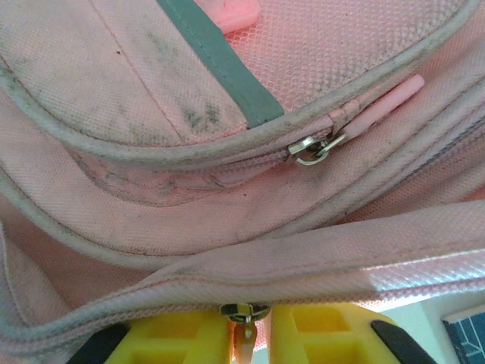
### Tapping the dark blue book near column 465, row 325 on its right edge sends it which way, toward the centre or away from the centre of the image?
toward the centre

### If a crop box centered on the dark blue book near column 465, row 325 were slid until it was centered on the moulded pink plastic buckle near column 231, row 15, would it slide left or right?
left

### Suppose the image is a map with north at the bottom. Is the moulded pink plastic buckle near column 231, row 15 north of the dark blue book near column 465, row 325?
no

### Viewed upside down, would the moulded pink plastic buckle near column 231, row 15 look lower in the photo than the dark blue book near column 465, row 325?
yes

